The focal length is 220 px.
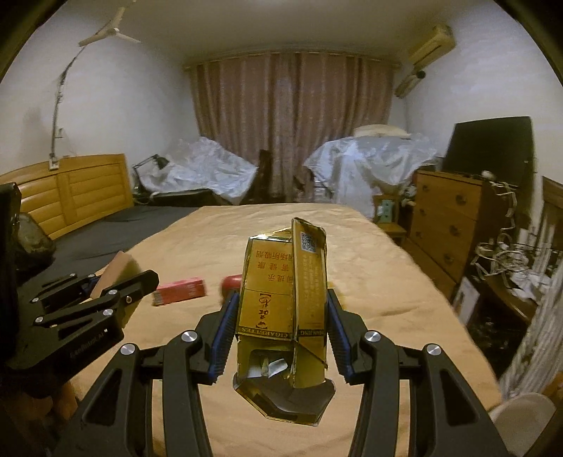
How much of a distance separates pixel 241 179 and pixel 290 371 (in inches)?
90.99

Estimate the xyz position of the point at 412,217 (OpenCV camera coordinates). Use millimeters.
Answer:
(1131, -181, 1602)

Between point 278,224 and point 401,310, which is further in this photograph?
point 278,224

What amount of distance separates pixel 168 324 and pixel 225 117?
2.754 meters

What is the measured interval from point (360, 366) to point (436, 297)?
1.608ft

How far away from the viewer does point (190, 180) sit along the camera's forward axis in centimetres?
199.4

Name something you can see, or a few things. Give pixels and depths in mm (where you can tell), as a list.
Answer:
- torn gold cigarette carton (281,306): 98 mm
- sponge (114,272): 111 mm
- wooden headboard (70,190)

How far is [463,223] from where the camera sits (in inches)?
36.08

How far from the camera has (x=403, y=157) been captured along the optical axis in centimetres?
173.6

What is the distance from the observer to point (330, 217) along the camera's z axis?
1.123m

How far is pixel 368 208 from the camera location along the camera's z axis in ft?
6.345

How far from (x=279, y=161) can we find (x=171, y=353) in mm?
2650

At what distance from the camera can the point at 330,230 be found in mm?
925

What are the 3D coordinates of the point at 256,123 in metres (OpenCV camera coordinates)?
(-0.314, -1.443, 2.446)

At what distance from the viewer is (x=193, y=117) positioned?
2464 millimetres

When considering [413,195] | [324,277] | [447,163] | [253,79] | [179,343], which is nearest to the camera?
[179,343]

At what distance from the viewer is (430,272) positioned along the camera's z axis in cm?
125.5

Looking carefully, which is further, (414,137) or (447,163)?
(414,137)
